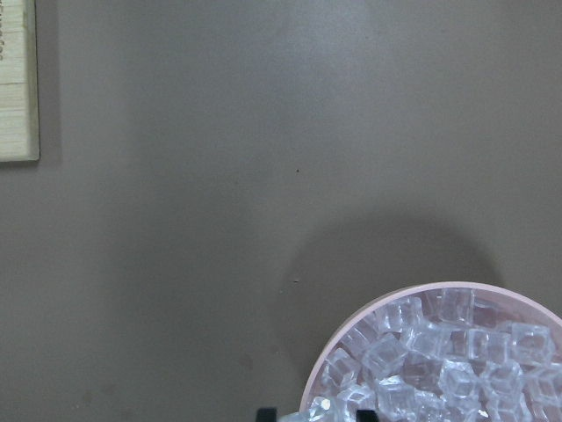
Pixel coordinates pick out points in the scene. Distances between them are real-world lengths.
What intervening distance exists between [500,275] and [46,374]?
40.9cm

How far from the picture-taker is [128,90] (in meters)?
0.362

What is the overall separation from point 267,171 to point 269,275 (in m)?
0.091

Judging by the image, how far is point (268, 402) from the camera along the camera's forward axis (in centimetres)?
35.5

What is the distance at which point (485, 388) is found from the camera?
0.286 m

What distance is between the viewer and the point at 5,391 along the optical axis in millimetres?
364

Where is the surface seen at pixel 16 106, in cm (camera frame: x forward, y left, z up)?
(34.8, 22.9, 8.8)

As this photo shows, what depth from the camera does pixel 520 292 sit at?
347 millimetres

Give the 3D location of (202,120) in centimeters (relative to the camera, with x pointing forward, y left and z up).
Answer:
(35.9, 7.0, 7.8)

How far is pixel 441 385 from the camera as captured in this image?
0.954ft

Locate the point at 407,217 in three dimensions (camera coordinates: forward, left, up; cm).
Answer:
(35.1, -10.9, -0.7)

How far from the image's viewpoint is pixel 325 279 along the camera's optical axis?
0.354 m

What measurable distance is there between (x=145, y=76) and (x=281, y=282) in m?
0.219

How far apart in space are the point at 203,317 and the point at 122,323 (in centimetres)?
7.3

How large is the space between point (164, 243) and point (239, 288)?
0.254ft

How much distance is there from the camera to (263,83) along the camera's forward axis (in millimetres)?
357

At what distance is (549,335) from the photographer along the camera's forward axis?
26.7cm

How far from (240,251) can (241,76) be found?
15.4cm
